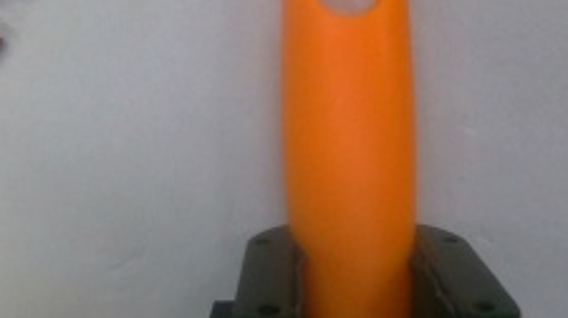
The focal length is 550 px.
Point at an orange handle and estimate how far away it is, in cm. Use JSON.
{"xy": [349, 99], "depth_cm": 8.4}
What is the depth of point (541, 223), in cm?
11.3
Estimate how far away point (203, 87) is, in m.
0.11
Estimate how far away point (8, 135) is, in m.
0.11
